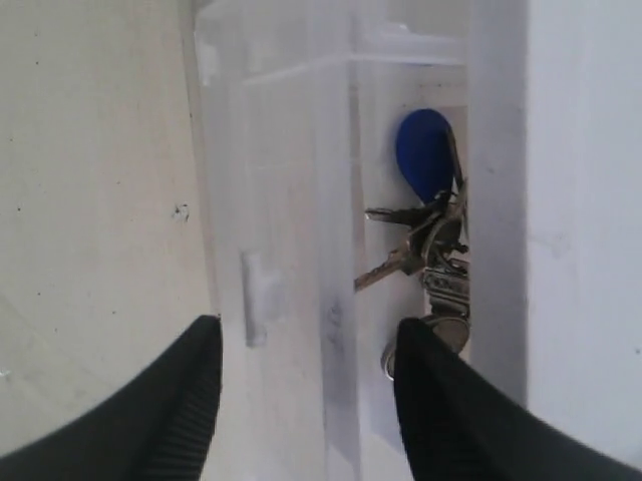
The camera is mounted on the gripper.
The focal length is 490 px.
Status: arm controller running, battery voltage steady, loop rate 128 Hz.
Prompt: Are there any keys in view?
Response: Yes, there are.

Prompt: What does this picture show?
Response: Two dark gripper fingers are near an open white drawer or box that has a bunch of keys and a blue fob inside.

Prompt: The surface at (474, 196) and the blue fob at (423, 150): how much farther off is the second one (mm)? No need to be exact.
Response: 76 mm

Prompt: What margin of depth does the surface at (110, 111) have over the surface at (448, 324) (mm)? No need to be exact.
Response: 81 mm

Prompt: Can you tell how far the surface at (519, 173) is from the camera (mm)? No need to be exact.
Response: 110 mm

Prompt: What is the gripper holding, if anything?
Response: Nothing between its fingertips

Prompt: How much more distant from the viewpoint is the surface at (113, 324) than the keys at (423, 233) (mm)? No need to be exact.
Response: 101 mm

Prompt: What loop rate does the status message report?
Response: 128 Hz

